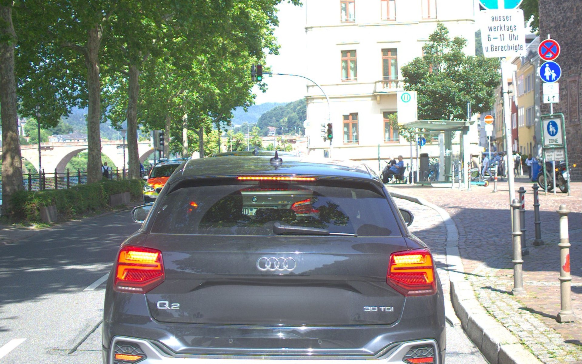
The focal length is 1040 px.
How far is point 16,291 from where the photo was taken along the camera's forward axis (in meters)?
12.2

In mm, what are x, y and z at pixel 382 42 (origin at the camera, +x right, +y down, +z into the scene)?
(6147, -8896, 68602)

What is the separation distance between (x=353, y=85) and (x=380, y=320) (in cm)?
6440

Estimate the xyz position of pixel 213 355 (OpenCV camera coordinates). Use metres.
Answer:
(-0.35, 0.82, 4.88)

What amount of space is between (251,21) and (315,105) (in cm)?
2636

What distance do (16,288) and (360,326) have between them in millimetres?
8629

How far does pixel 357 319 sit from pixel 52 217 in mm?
22675

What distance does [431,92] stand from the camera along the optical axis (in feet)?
145

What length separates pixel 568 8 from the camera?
5260cm

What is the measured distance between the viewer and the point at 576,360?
6785 millimetres

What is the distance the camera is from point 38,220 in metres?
26.5

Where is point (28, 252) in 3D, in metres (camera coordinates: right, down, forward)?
(-4.56, 1.28, 18.20)

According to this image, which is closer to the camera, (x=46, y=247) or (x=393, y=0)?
(x=46, y=247)

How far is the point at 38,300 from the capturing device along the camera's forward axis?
1117 centimetres

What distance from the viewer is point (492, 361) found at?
7.80m

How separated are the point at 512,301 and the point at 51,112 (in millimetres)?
41699

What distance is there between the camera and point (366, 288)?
506cm

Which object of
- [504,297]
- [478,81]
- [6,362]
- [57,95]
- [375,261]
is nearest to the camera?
[375,261]

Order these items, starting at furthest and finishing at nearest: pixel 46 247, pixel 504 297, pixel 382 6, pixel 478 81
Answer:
pixel 382 6 > pixel 478 81 > pixel 46 247 > pixel 504 297

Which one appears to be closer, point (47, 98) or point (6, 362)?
point (6, 362)

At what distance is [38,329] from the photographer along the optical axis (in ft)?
30.1

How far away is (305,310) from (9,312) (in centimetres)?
625

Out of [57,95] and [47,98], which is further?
[57,95]
